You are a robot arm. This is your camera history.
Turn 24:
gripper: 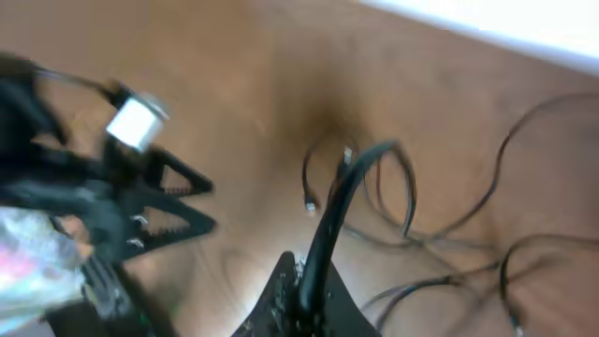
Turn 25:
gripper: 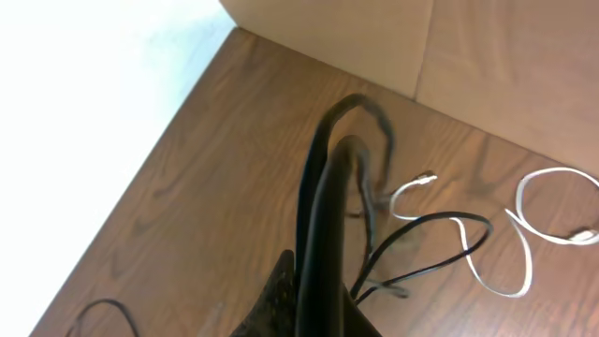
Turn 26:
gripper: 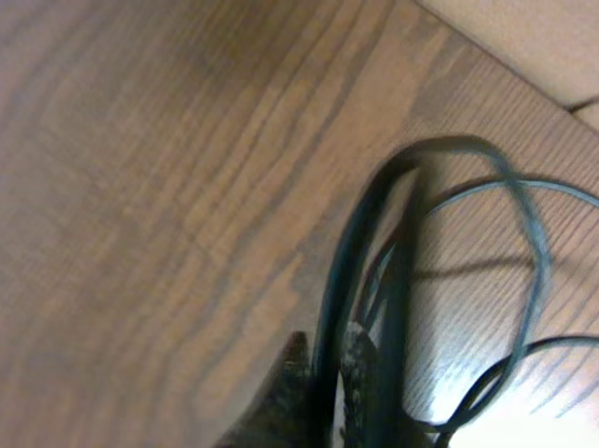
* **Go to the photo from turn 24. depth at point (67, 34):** 70.7 centimetres
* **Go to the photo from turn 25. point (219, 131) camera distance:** 60.3 centimetres
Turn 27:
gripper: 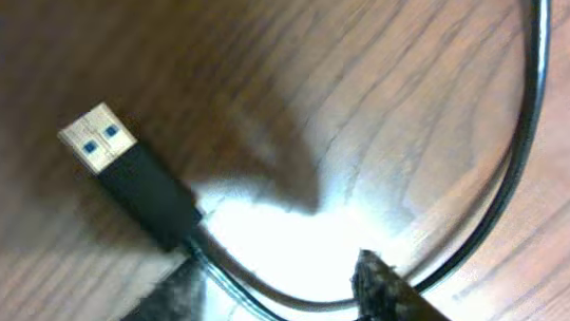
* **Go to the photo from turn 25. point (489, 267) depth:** 42.5 centimetres
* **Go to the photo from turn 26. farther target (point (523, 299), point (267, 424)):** point (523, 299)
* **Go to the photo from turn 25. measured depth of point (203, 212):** 56.7 centimetres
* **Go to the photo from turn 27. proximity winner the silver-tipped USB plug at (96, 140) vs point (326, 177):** the silver-tipped USB plug at (96, 140)
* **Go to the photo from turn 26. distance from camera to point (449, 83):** 22.7 centimetres
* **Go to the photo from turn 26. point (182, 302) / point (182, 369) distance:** 4.2 centimetres
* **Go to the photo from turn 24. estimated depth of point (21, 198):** 24.5 centimetres
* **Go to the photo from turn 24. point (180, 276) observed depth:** 55.6 centimetres
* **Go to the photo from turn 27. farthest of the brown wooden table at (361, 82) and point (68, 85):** the brown wooden table at (361, 82)
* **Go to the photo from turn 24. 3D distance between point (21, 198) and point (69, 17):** 67.1 centimetres
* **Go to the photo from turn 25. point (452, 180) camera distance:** 46.5 centimetres
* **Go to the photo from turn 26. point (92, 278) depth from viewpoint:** 25.8 centimetres
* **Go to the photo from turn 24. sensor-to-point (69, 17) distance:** 70.6 centimetres
